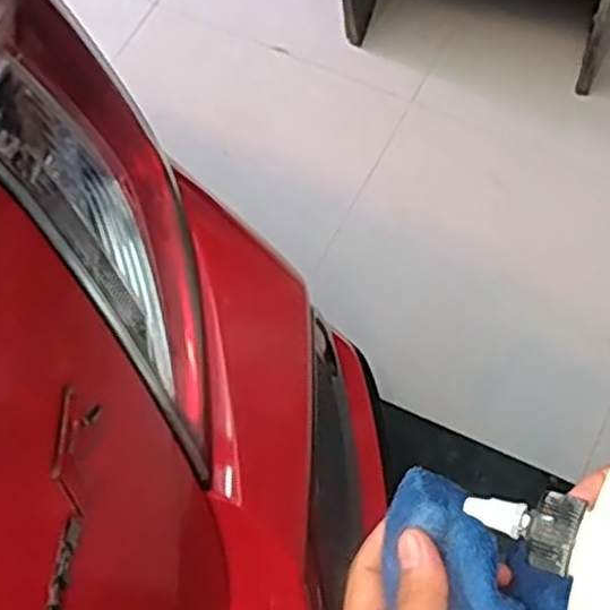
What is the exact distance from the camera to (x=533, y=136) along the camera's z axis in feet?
5.195

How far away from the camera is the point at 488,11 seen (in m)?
1.654

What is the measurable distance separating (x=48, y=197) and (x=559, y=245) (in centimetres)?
116.2

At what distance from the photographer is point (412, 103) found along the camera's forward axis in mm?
1667

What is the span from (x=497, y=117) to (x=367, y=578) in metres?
1.393

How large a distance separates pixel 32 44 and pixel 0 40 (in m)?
0.029

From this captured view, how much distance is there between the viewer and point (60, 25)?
23.62 inches

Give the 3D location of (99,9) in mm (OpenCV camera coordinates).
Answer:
(-416, -612, 1904)

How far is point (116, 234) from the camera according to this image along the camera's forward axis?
1.914ft

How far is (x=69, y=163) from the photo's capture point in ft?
1.876

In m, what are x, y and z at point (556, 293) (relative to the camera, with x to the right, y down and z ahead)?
(0.476, -0.020, 1.469)

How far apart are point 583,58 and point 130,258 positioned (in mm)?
1322

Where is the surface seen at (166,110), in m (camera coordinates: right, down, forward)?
(-0.257, -0.374, 1.730)

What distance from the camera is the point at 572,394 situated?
4.634 ft

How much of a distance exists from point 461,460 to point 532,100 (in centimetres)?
74.3

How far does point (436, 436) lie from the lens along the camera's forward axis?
139.2 centimetres

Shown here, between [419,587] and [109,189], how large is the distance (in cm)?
37.5

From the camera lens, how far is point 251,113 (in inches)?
68.09
